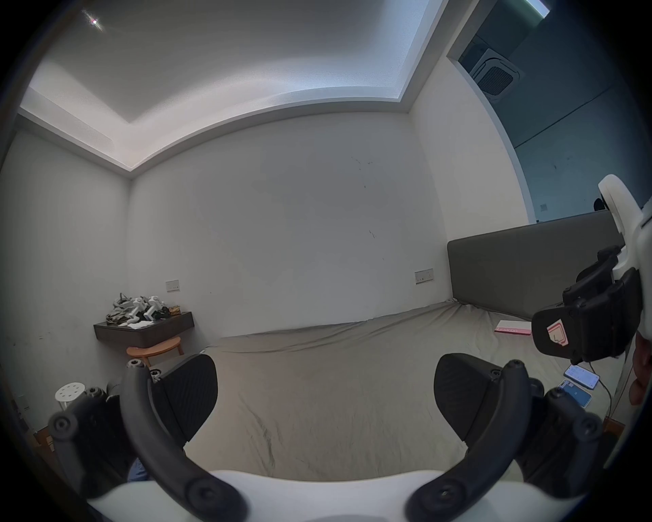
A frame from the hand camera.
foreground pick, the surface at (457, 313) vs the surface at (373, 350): The surface at (373, 350).
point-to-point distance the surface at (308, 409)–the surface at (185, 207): 179.8 centimeters.
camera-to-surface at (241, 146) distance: 142.7 centimeters.
